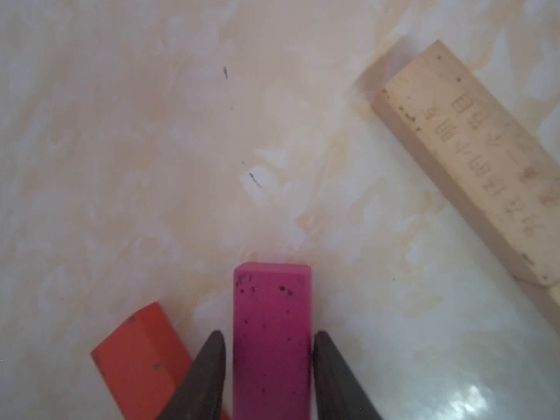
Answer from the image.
**Question:** Work out how far the magenta block at (271,348) is from the camera's viewpoint.
a: 8.8 cm
b: 4.1 cm
**Answer:** a

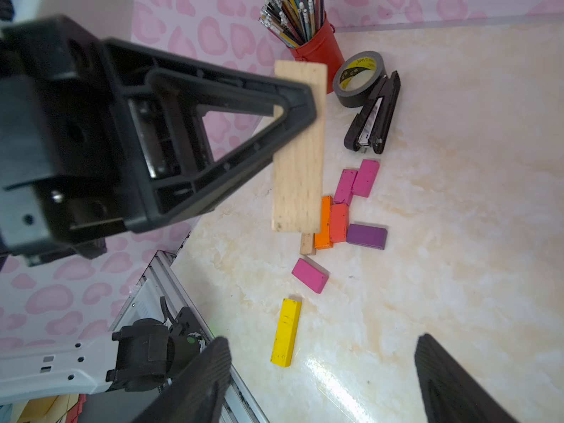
**Question:** Work out how far the black stapler at (375,113) is from the camera's viewpoint.
a: 201.4 cm
b: 20.0 cm
c: 93.3 cm
d: 43.3 cm
**Answer:** d

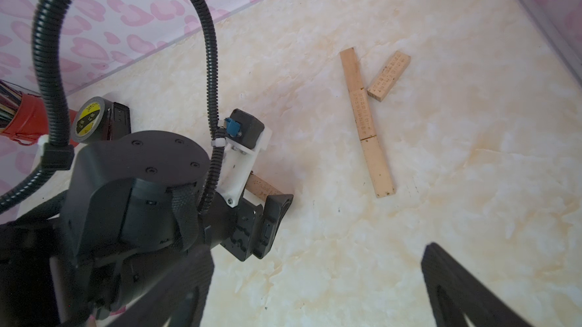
**Question:** Work out how far the three-block stem at (367,125) is from the camera's viewpoint.
a: 31.9 cm
b: 4.5 cm
c: 16.6 cm
d: 8.6 cm
**Answer:** a

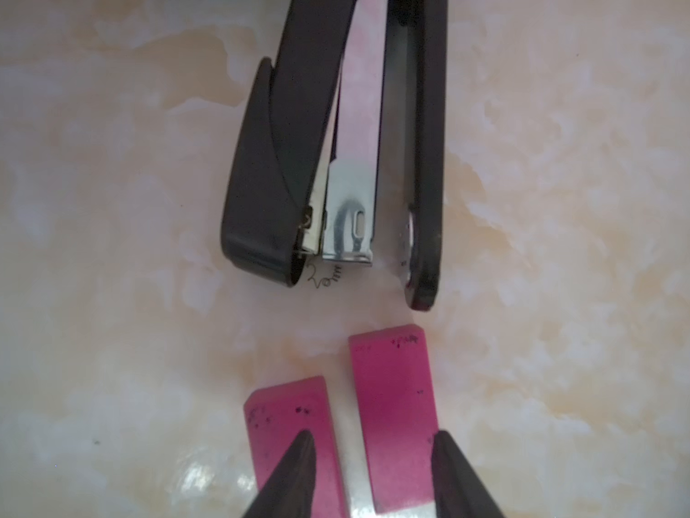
**Question:** Work out how far the black stapler at (334,143) is from the camera's viewpoint.
a: 10.3 cm
b: 4.9 cm
c: 46.9 cm
d: 22.0 cm
**Answer:** a

